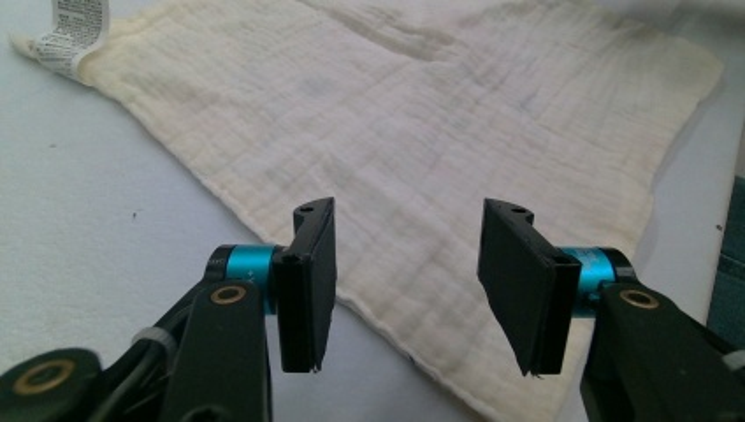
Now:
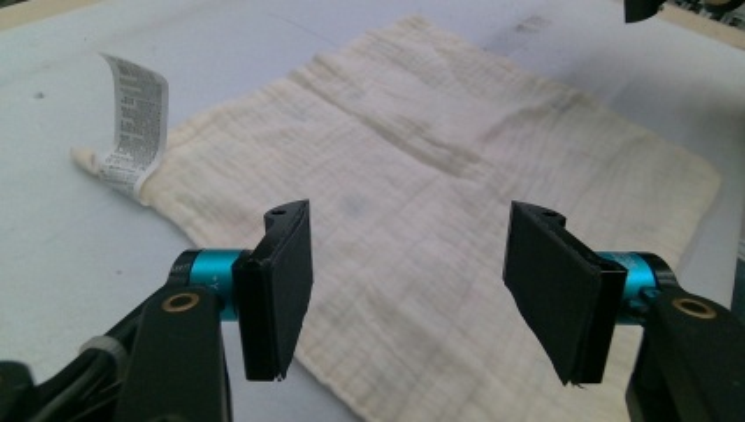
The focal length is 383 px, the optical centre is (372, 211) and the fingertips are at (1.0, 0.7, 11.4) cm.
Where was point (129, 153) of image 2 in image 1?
[69, 34]
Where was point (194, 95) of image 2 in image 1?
out of view
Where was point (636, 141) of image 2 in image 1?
[631, 35]
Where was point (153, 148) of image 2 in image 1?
[96, 29]
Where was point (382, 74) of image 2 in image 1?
out of view
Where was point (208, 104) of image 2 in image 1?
out of view
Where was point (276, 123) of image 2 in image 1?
[236, 16]
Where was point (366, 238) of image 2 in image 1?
[326, 114]
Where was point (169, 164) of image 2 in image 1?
[115, 50]
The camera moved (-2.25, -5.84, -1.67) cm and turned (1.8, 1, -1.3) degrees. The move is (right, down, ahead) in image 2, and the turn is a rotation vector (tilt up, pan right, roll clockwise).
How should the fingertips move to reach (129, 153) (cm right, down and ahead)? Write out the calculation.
In image 1: (69, 34)
Lens distortion: small
With the camera's turn undone = (69, 34) rotated by (-1.8, -1, 1.3) degrees = (66, 39)
Disparity in y = 39 - 153 = -114 px
Pixels from centre = 39 - 211 = -172 px
Depth = (focal length · move down - pixels from centre · move ahead) / disparity = (383 · (-5.84) - (-172) · (-1.67)) / (-114) = (-2236.72 - 287.24) / (-114) = -2523.96 / (-114) = 22.1 cm
Right of the camera ≈ -14.2 cm
Down from the camera ≈ -3.4 cm
Offset = (right, down, depth) - fingertips = (-14.2, -3.4, 22.1) - (1.0, 0.7, 11.4) = (-15.2, -4.1, 10.7) cm
Would closing now pinch that exact spot? no
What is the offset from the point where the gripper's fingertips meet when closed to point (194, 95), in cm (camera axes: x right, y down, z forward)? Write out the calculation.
In image 1: out of view, so can't triangulate
Depth ≈ 26.7 cm
Right of the camera ≈ -12.6 cm
Down from the camera ≈ -8.1 cm
Offset = (right, down, depth) - fingertips = (-12.6, -8.1, 26.7) - (1.0, 0.7, 11.4) = (-13.6, -8.8, 15.3) cm
Would closing now pinch that exact spot? no
